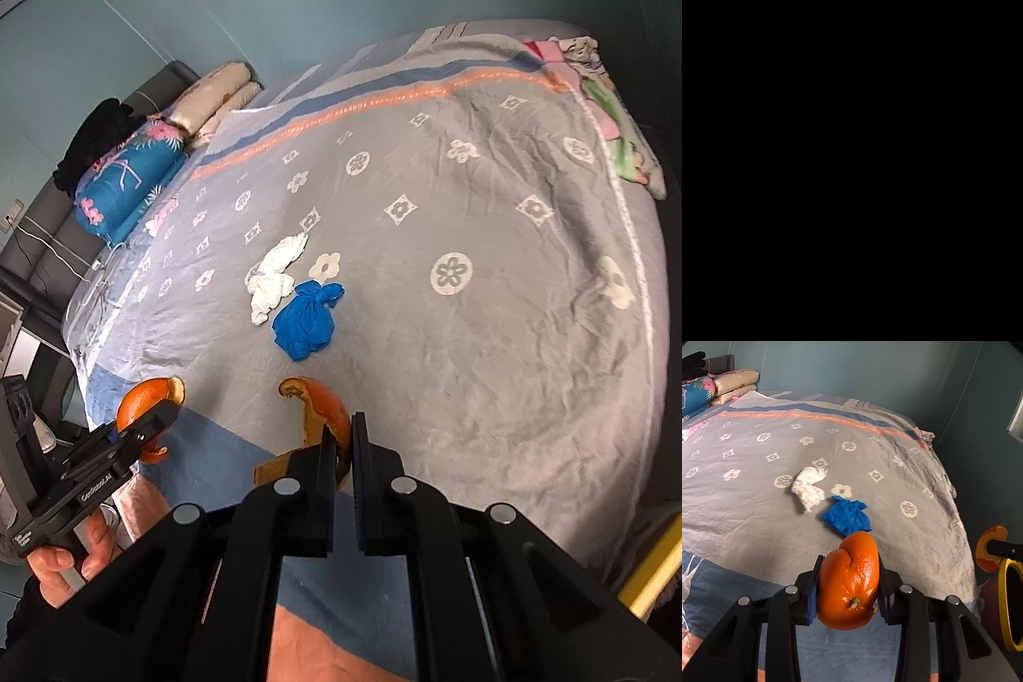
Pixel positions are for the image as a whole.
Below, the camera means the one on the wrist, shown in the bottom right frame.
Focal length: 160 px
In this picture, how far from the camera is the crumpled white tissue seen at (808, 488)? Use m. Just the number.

0.305

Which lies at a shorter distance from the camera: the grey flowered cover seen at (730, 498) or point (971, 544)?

grey flowered cover seen at (730, 498)

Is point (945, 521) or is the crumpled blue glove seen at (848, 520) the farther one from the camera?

point (945, 521)

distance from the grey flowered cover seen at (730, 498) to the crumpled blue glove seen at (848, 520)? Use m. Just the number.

0.252

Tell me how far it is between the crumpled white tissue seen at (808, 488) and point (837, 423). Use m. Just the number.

0.408

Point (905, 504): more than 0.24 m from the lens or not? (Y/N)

Y

